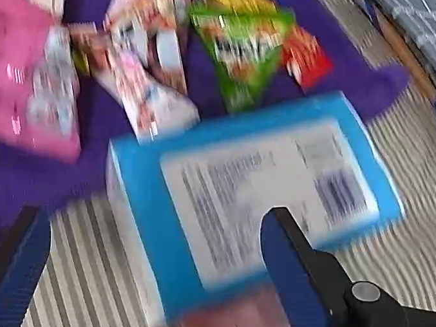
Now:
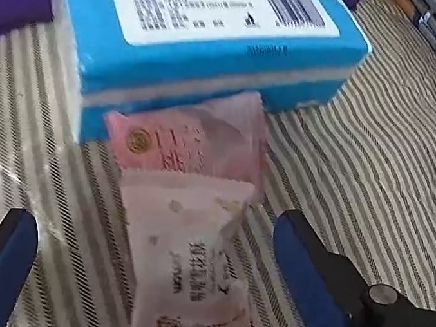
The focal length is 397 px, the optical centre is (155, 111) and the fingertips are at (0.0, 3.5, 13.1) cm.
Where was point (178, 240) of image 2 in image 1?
out of view
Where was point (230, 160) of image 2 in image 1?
out of view
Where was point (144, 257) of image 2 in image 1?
out of view
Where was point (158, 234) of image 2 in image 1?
out of view
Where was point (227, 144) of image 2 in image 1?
[278, 323]
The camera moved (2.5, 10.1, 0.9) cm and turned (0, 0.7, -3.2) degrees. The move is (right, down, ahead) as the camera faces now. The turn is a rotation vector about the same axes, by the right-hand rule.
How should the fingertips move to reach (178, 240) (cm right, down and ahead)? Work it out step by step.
In image 1: out of view, so can't triangulate
Estimated depth ≈ 13.8 cm
Right of the camera = (x - centre x) * depth / focal length = (178 - 155) * 13.8 / 397 = 0.8 cm
Down from the camera = (y - centre y) * depth / focal length = (240 - 111) * 13.8 / 397 = 4.5 cm
From the fingertips = (right, down, depth) - fingertips = (0.8, 4.5, 13.8) - (0.0, 3.5, 13.1) = (0.8, 1.0, 0.7) cm
Between the fingers? maybe
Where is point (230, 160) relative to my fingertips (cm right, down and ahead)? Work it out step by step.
In image 1: out of view, so can't triangulate
Estimated depth ≈ 16.9 cm
Right of the camera = (x - centre x) * depth / focal length = (230 - 155) * 16.9 / 397 = 3.2 cm
Down from the camera = (y - centre y) * depth / focal length = (160 - 111) * 16.9 / 397 = 2.1 cm
From the fingertips = (right, down, depth) - fingertips = (3.2, 2.1, 16.9) - (0.0, 3.5, 13.1) = (3.2, -1.4, 3.8) cm
Between the fingers? no
